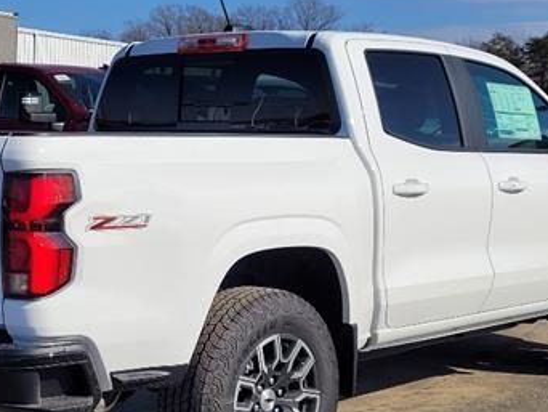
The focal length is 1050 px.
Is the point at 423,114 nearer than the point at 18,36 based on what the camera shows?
Yes

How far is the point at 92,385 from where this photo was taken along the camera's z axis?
3678 mm

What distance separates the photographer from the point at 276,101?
519cm

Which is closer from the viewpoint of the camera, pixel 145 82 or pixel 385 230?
pixel 385 230

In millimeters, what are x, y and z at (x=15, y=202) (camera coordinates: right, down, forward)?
(-881, -11, 3521)

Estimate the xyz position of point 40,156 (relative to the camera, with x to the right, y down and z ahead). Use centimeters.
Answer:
(-79, -17, 353)

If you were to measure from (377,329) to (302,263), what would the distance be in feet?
1.68

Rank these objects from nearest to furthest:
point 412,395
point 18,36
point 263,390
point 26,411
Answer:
point 26,411
point 263,390
point 412,395
point 18,36

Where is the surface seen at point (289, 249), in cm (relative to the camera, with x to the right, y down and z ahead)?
(6, 18, 447)

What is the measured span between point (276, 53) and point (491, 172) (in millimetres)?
1280

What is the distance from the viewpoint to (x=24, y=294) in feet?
11.6

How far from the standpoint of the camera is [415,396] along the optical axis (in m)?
6.22

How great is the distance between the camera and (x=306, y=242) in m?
4.40

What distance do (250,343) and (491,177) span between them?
1.91m

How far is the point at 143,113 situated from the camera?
5.75 m

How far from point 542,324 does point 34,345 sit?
5819 mm

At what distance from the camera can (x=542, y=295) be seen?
19.4ft

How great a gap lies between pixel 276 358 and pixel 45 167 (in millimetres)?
1359

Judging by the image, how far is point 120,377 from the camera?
377 centimetres

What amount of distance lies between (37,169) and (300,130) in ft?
5.77

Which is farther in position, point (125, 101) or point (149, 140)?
point (125, 101)

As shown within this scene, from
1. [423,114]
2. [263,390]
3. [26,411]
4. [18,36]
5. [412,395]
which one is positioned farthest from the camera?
[18,36]

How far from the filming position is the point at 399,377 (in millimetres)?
6725
